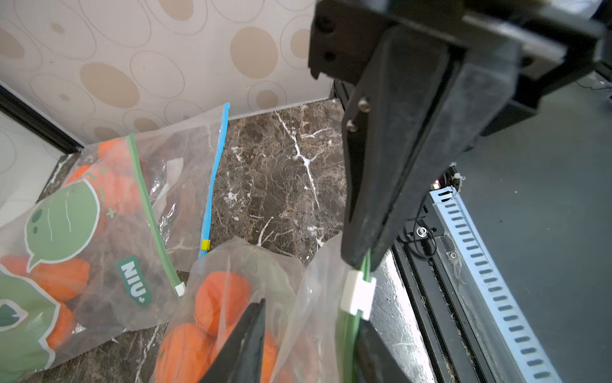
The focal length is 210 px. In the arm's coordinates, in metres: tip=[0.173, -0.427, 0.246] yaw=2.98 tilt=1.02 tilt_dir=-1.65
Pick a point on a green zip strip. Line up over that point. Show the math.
Green zip strip: at (169, 267)
Going straight down, the gripper lands at: (326, 324)
Error right in the image ≈ -0.205 m
Error up in the image ≈ 0.061 m
Image right, in the arm's axes = (cos(yaw), sin(yaw)) = (cos(2.98), sin(2.98)) = (-0.987, 0.161)
Image up, in the arm's axes = (-sin(yaw), cos(yaw)) = (-0.161, -0.987)
Move = error right × image right + error up × image up = -0.205 × (-0.987, 0.161) + 0.061 × (-0.161, -0.987) = (0.193, -0.093) m
Target = tip + move = (0.173, -0.427) + (0.193, -0.093) = (0.366, -0.520) m
Distance to move = √(0.193² + (-0.093)²) = 0.214 m
Lined up already (within 0.02 m)? 0.214 ≥ 0.02, so no
